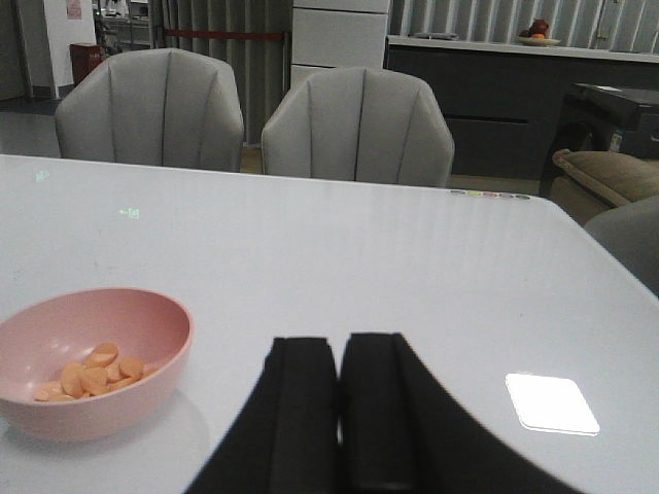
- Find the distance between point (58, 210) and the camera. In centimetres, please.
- 70 centimetres
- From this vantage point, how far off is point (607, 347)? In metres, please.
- 0.47 metres
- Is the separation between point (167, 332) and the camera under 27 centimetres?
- no
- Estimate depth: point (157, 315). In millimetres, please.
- 394 millimetres
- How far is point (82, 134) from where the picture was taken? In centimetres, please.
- 129 centimetres
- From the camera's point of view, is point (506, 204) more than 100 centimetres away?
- no
